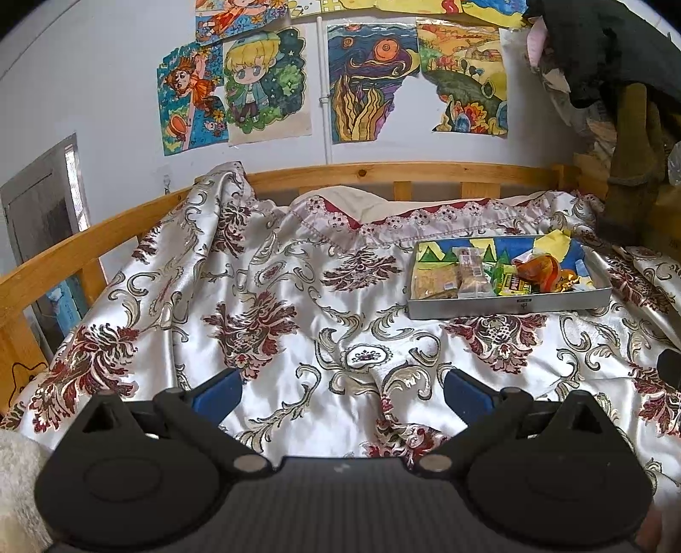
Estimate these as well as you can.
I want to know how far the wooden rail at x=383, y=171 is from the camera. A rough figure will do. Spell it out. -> thirty-two inches
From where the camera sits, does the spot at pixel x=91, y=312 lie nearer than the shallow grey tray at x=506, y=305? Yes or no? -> yes
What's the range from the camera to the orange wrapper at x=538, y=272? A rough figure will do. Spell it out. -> eighteen inches
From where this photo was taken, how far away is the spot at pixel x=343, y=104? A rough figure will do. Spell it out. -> thirty-two inches
